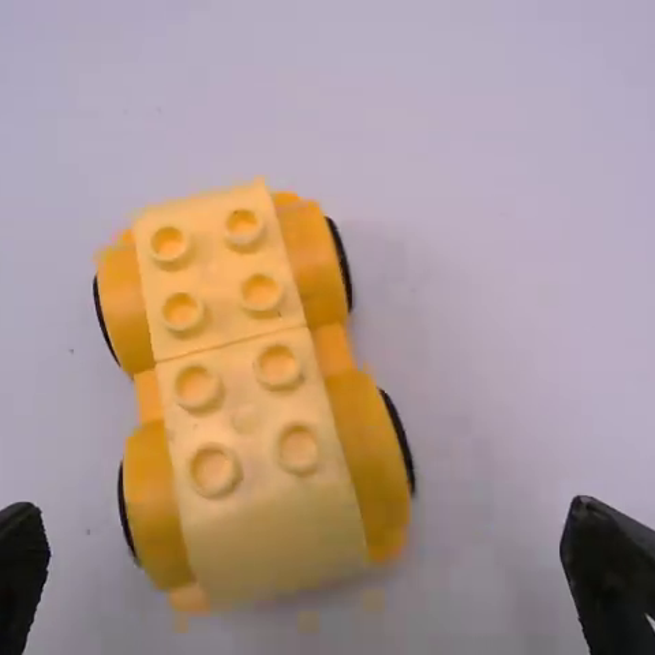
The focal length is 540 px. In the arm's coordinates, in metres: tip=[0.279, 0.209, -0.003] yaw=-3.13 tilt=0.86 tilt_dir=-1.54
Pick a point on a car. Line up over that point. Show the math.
Car: at (255, 450)
Going straight down, the gripper lands at: (303, 530)
Gap right in the image ≈ -0.009 m
Gap up in the image ≈ 0.014 m
Image right, in the arm's axes = (cos(yaw), sin(yaw)) = (cos(-3.13), sin(-3.13)) = (-1.000, -0.012)
Image up, in the arm's axes = (-sin(yaw), cos(yaw)) = (0.012, -1.000)
Move = gap right × image right + gap up × image up = -0.009 × (-1.000, -0.012) + 0.014 × (0.012, -1.000) = (0.009, -0.014) m
New position = tip + move = (0.279, 0.209) + (0.009, -0.014) = (0.288, 0.195) m
Distance to move = √(0.009² + (-0.014)²) = 0.017 m
Lined up already (within 0.02 m)? 0.017 < 0.02, so yes
